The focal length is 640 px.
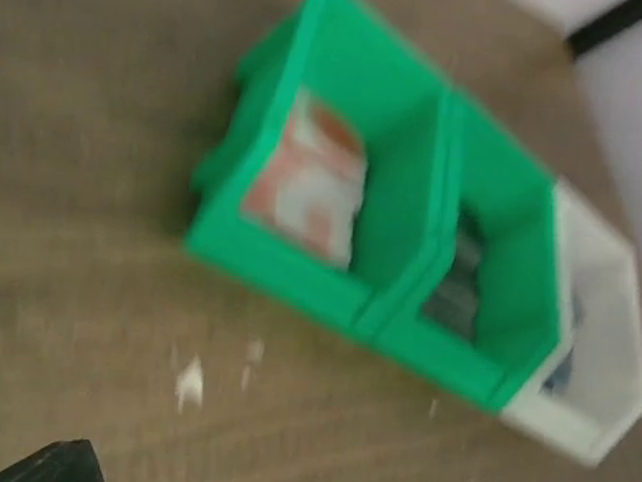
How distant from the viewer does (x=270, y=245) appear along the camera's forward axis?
328 millimetres

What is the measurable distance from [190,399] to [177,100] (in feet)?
0.563

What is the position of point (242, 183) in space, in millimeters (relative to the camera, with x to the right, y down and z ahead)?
(-36, -27, 309)

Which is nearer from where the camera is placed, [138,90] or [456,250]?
[138,90]

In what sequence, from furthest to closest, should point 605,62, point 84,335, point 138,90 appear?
1. point 605,62
2. point 138,90
3. point 84,335

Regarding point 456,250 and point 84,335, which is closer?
point 84,335

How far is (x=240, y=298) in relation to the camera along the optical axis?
361 mm

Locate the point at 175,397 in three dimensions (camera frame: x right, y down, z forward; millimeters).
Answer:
(-69, 75, 316)

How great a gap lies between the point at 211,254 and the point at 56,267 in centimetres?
6.9

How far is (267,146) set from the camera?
30.7 cm

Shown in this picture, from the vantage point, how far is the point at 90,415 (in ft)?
0.948

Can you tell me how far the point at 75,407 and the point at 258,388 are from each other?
0.094m

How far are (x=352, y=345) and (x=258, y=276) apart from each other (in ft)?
0.318

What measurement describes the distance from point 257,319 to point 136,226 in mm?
81

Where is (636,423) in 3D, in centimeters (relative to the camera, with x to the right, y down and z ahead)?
(31.2, 18.2, 60.0)

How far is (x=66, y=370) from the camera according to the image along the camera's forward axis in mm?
290

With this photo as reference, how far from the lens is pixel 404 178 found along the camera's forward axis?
1.326ft

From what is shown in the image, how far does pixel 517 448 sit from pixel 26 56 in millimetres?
406

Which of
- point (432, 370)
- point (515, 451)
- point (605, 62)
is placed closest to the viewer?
point (432, 370)

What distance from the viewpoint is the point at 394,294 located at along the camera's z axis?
359mm

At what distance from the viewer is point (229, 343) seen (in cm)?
34.6

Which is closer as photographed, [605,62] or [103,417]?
[103,417]

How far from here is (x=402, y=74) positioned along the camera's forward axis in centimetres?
42.0
